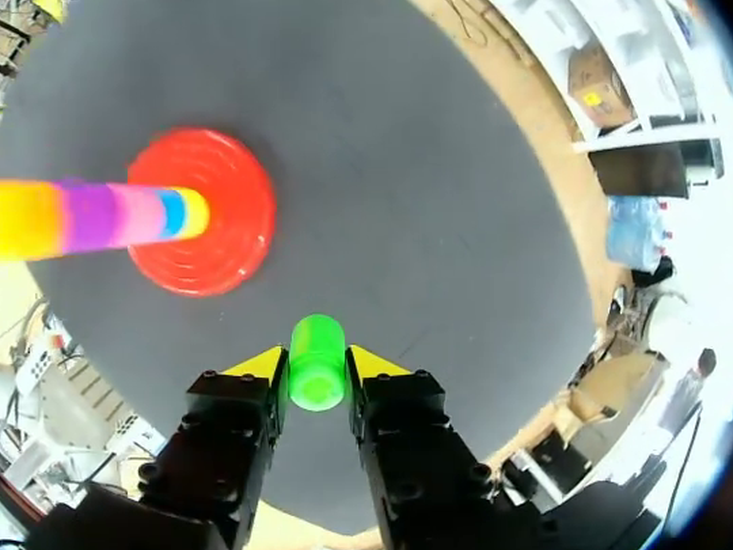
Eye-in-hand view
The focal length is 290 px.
Determine whether pixel 403,344 or the green cylinder at 316,359 is closer to the camera. -> green cylinder at 316,359
Does pixel 166,162 or pixel 504,300 sit farther from the camera? -> pixel 504,300
Distance of pixel 285,215 from camera < 100 mm? -> Nope.
how far pixel 258,447 from the green cylinder at 316,359
(in millimeters) Roughly is fine. Number only. -> 43
Is it the case that pixel 258,447 is closer to the camera than pixel 259,179? -> Yep.
